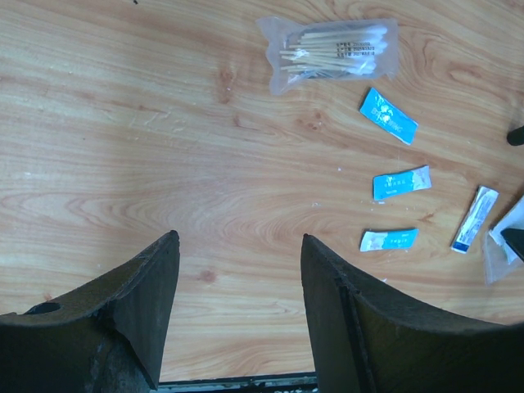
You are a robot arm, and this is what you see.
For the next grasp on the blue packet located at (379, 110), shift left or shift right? Right, judging by the image.
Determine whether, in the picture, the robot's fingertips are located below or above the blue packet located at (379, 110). The robot's fingertips appear below the blue packet located at (379, 110) in the picture.
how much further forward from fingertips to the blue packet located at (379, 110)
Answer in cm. 19.7 cm in the pointing direction.
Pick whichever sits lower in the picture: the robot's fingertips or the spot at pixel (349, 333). The spot at pixel (349, 333) is lower in the picture.
